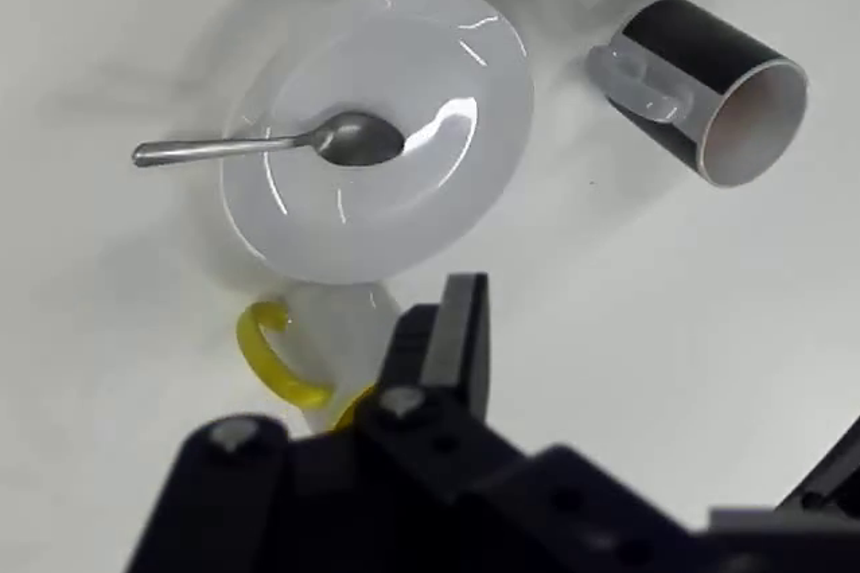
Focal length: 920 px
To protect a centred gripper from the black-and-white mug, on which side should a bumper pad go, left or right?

right

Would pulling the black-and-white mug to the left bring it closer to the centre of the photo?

yes

